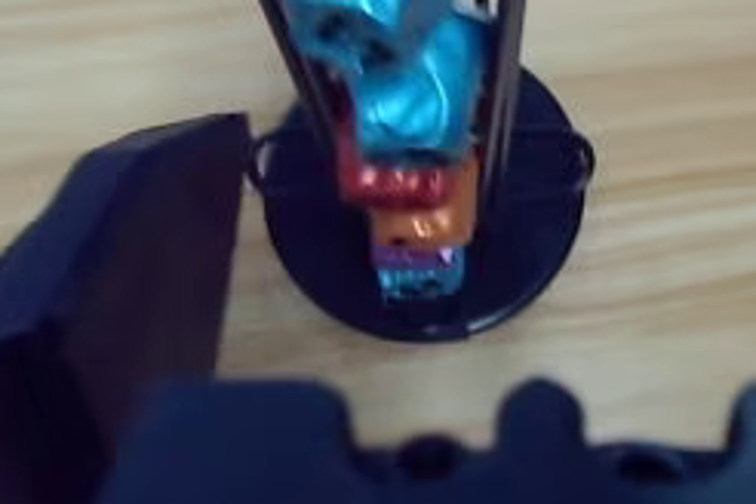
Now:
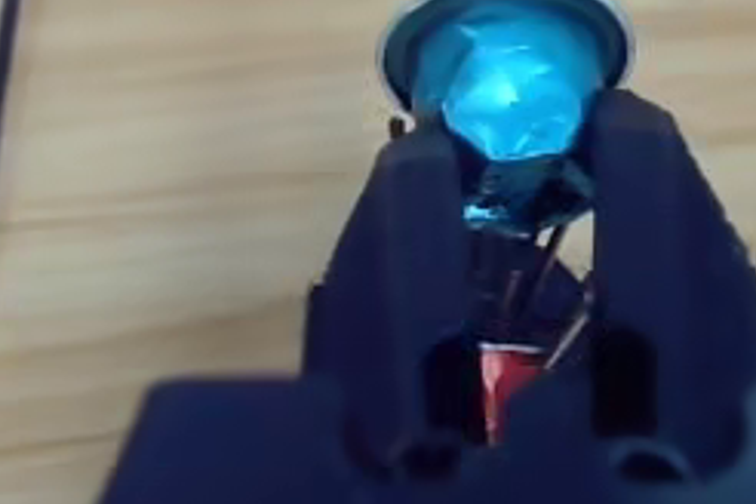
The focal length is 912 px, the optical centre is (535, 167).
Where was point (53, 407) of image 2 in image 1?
out of view
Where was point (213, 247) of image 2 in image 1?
[114, 64]
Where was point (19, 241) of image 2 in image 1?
out of view
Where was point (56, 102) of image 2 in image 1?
out of view
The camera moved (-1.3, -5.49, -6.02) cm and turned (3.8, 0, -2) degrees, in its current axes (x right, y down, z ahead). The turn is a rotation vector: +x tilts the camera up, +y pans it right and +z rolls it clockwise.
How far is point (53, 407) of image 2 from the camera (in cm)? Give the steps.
Match in image 1: out of view, so can't triangulate
Depth by eye ≈ 35.9 cm
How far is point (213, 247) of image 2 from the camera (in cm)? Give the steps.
Match in image 1: (114, 64)
Lens distortion: small
Without the rotation = (114, 64) rotated by (-3.8, 0, 2) degrees = (119, 110)
Parallax in y = 110 − 247 = -137 px
Pixels from centre = 110 − 167 = -57 px
Depth = (focal length × move down − pixels from centre × move ahead) / parallax = (912 × (-5.49) − (-57) × (-6.02)) / (-137) = (-5006.88 − 343.14) / (-137) = -5350.02 / (-137) = 39.1 cm
